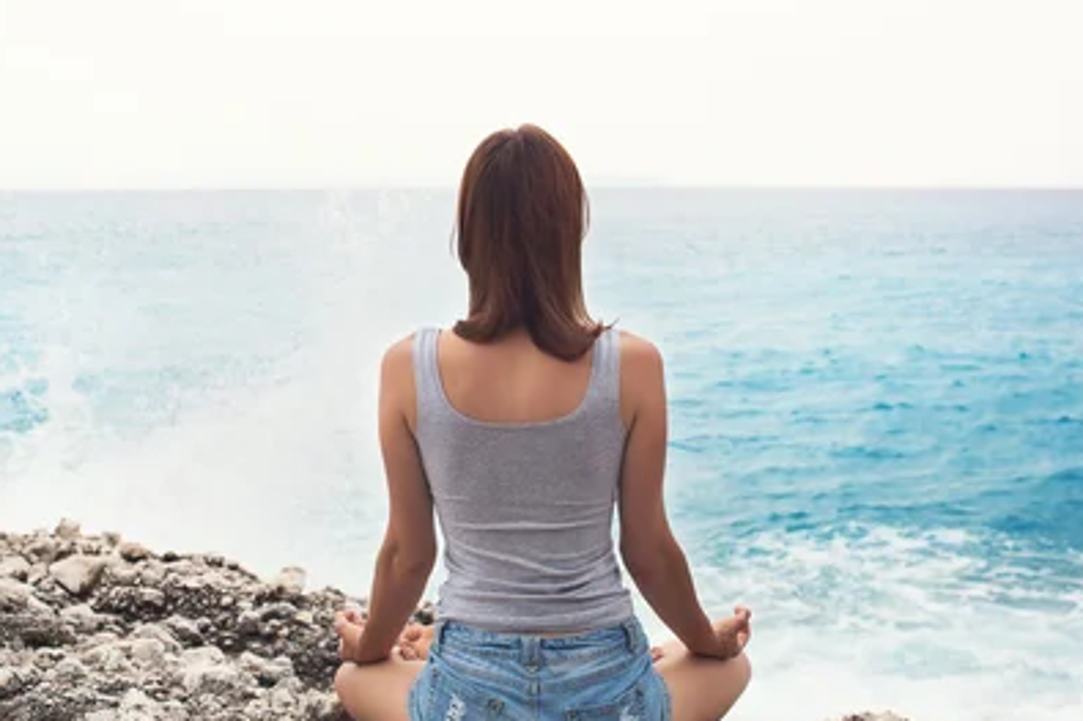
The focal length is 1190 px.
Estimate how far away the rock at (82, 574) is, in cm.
474.0
